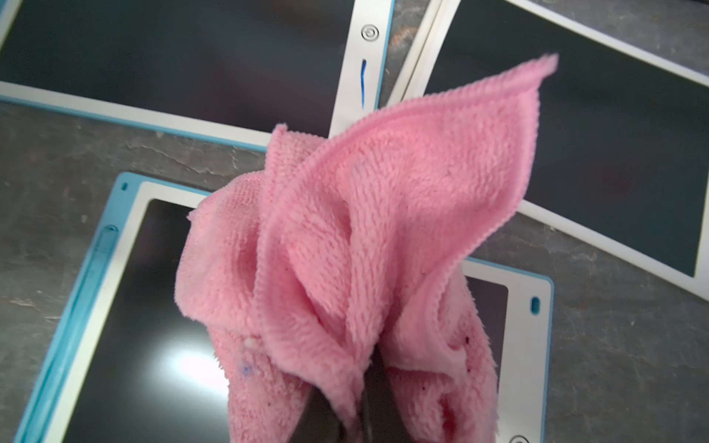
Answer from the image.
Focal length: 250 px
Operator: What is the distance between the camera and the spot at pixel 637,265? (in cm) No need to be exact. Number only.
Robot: 17
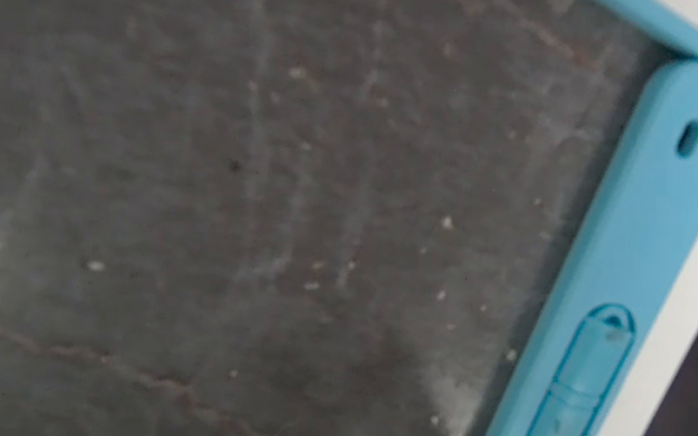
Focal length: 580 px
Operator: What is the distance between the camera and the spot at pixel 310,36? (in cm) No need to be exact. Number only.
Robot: 7
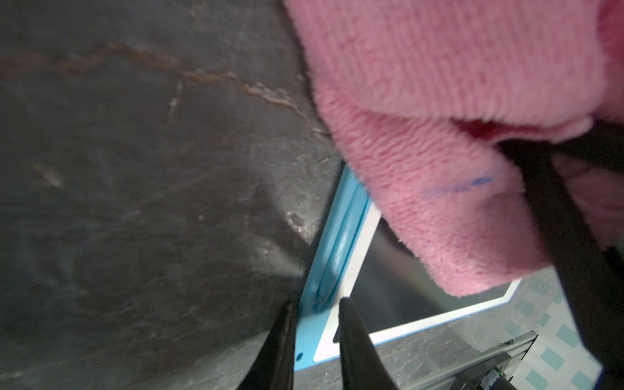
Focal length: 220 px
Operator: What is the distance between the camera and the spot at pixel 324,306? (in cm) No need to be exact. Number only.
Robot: 10
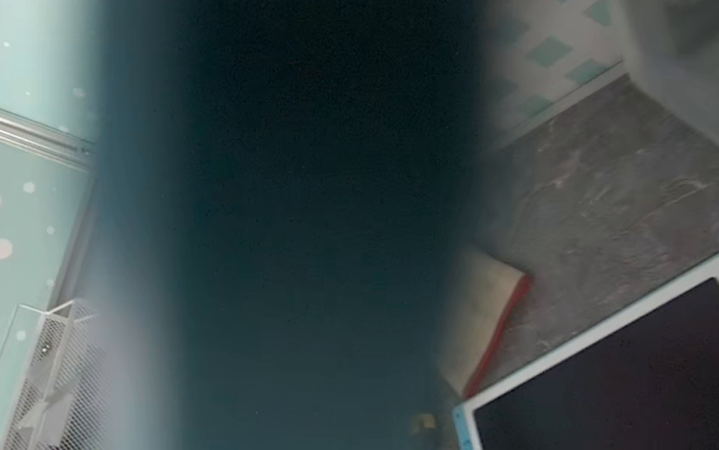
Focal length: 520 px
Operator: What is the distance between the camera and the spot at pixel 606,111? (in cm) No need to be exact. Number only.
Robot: 57
